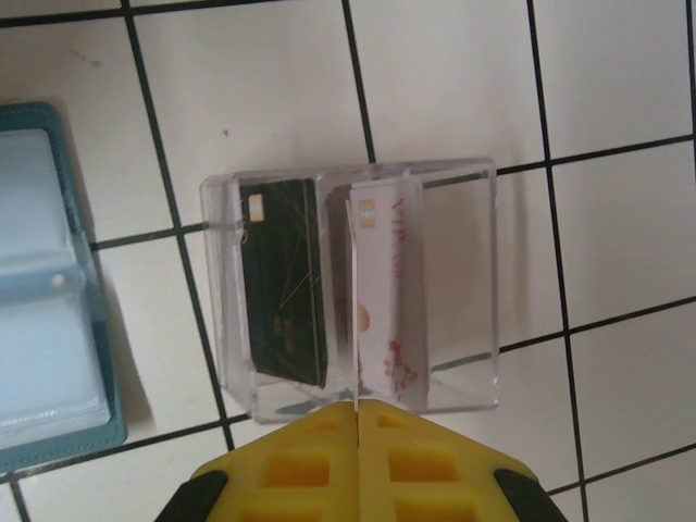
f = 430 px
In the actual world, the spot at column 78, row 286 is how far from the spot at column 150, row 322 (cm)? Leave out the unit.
3.5
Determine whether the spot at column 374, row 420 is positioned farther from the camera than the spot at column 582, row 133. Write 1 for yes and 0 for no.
0
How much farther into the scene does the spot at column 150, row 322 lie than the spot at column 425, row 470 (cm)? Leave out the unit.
13.6
